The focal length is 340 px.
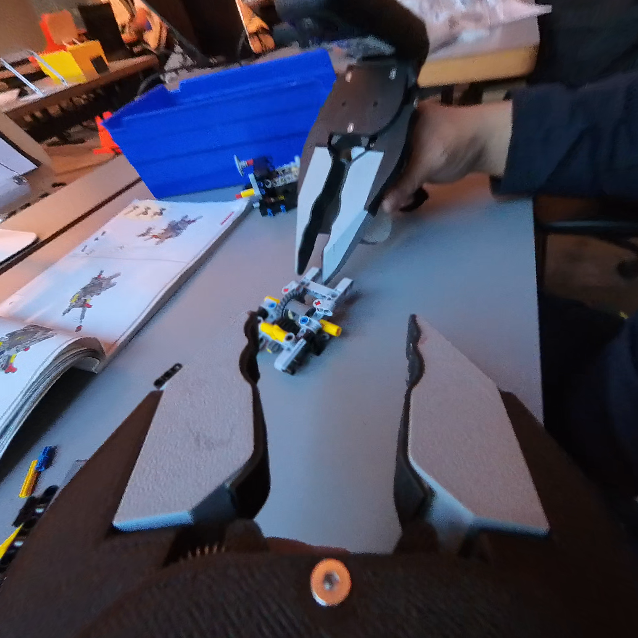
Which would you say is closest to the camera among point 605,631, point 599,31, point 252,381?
point 605,631

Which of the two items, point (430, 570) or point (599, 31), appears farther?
point (599, 31)

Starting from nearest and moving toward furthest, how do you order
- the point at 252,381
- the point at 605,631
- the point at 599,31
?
the point at 605,631
the point at 252,381
the point at 599,31

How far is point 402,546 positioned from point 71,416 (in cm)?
27.0

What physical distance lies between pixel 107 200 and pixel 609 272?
1494mm

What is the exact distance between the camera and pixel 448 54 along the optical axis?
531 millimetres

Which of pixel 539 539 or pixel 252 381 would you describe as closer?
pixel 539 539

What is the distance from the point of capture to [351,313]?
26.5 cm

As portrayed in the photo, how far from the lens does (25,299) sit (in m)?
0.368

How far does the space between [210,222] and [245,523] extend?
1.350 ft

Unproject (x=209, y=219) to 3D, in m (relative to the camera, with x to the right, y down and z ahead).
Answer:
(-0.132, -0.119, 0.430)

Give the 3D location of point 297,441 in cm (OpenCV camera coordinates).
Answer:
(-1.2, 7.3, 19.4)

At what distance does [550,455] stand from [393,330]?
176mm

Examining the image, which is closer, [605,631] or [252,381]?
[605,631]

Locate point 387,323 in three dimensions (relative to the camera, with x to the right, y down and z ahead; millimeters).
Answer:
(51, 4, 249)

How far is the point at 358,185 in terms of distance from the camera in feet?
0.847

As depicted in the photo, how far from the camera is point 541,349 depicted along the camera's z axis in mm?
292

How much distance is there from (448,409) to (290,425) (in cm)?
13.8

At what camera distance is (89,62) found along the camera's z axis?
195.7cm

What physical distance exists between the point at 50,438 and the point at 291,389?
0.549 feet

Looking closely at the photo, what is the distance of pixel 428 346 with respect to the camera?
106mm

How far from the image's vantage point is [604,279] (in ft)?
3.782

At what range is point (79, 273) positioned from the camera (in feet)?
1.269
